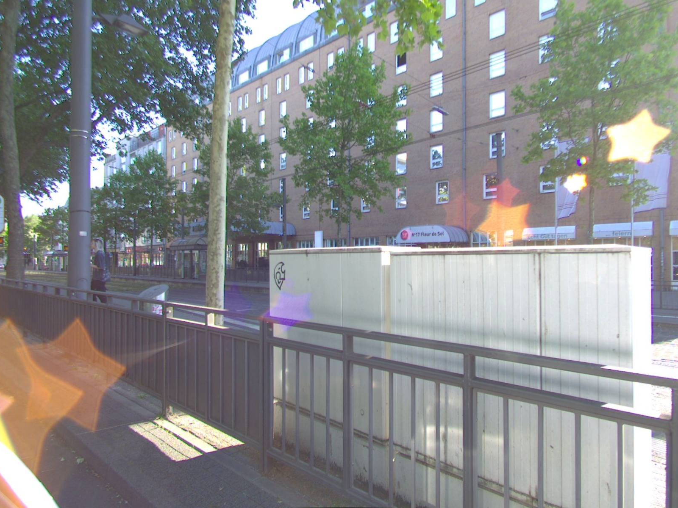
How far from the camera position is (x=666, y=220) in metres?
22.6

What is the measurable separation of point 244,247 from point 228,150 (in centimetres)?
4782

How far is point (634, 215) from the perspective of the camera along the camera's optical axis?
2360 cm

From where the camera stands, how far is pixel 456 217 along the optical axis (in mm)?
31293

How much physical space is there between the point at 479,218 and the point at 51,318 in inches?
1101

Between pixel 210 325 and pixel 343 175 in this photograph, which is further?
pixel 343 175

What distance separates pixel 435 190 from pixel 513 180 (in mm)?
6127

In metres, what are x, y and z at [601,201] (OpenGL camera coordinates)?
(15.46, 3.03, -24.76)

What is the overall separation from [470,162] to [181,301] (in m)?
22.1

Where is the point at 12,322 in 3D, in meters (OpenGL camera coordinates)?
(-6.23, -1.27, -8.16)

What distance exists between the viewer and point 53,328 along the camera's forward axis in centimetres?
624

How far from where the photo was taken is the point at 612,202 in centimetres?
2438

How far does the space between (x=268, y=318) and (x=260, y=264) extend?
113 feet

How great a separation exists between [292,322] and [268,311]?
2.78 metres

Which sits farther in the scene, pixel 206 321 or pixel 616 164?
pixel 616 164

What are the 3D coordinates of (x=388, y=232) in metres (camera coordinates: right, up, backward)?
(4.17, 1.75, -35.64)

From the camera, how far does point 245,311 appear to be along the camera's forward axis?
1387 cm

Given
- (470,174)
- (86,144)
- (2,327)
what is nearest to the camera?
(86,144)

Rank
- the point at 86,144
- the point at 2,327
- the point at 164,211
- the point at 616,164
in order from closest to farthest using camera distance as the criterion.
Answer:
1. the point at 86,144
2. the point at 2,327
3. the point at 616,164
4. the point at 164,211

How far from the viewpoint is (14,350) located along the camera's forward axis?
21.5 feet

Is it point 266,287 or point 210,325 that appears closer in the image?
point 266,287

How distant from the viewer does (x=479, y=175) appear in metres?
30.1

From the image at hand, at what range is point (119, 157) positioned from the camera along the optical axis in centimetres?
2607
